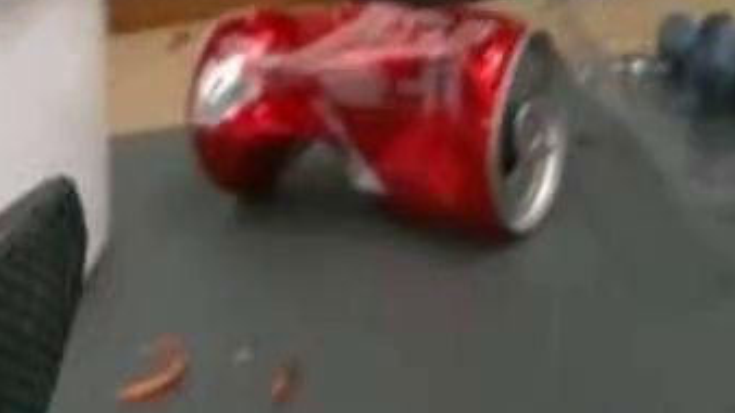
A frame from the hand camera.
Q1. real length of the red can? Reply in plain English.
A1. Probably 13.6 cm.

